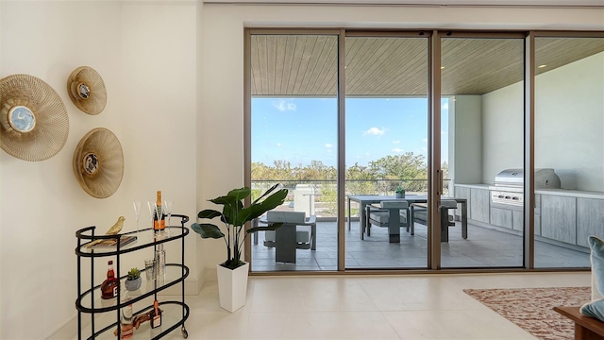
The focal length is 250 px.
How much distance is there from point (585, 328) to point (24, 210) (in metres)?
3.34

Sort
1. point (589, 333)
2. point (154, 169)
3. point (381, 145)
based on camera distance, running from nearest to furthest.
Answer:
point (589, 333) < point (154, 169) < point (381, 145)

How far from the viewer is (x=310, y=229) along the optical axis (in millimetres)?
3250

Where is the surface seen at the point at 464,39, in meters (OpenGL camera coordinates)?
(2.09, 1.68, -3.23)

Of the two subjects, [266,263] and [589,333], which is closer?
[589,333]

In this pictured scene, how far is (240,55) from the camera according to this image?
117 inches

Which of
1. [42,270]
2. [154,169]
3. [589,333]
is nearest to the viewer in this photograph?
[589,333]

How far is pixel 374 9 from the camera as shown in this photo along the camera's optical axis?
9.85 feet

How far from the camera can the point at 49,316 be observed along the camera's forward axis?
1.78m

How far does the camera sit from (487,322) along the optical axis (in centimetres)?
213

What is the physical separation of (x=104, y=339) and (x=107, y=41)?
258 centimetres

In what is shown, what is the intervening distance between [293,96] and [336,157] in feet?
3.10

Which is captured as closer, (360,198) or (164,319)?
(164,319)

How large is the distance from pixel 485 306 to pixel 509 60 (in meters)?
3.05

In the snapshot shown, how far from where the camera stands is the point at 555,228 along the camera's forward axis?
3.33 m

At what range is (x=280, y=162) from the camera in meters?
3.20

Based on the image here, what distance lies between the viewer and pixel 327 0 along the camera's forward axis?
2.91 m

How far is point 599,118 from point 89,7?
5928mm

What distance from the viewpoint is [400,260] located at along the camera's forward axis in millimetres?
3242

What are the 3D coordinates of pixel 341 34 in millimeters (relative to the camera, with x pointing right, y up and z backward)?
(482, 1666, -3100)

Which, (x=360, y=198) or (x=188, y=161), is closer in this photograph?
(x=188, y=161)

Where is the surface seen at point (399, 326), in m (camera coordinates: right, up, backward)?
(0.81, -1.29, -2.08)

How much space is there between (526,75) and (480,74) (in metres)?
0.54
